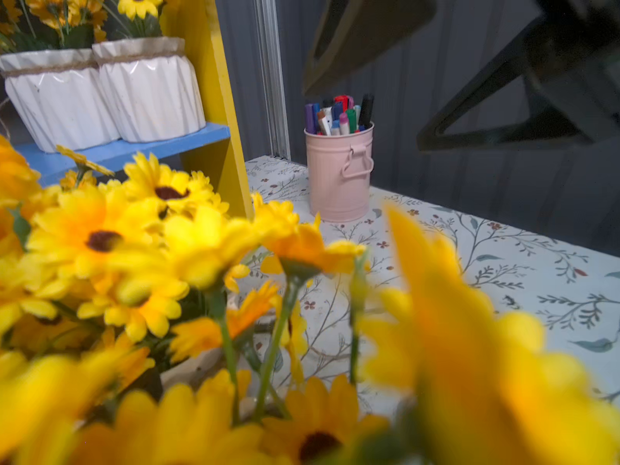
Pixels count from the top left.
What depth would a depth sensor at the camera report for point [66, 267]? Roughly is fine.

79mm

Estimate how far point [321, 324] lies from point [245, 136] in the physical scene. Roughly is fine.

533mm

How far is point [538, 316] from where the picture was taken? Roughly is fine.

243mm

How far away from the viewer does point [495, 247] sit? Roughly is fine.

323mm

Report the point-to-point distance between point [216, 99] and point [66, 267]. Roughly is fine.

252mm

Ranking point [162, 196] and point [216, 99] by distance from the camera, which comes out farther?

point [216, 99]

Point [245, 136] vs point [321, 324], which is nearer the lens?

point [321, 324]

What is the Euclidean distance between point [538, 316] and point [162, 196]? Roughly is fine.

306mm

